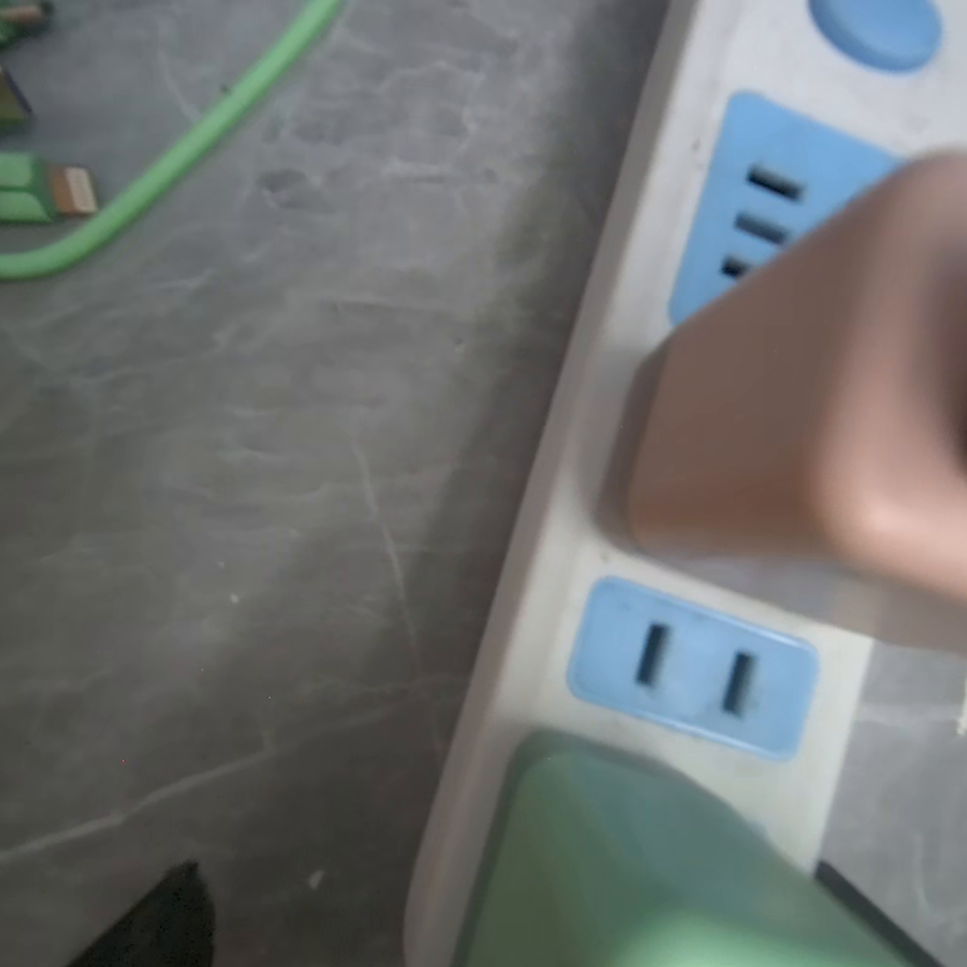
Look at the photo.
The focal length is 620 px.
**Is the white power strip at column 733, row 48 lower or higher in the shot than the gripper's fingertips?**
Higher

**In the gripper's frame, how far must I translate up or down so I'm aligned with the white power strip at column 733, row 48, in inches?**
Up 4.2 in

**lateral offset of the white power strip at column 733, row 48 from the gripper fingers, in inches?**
Right 1.3 in

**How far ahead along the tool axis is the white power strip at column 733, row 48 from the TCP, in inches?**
~1.8 in

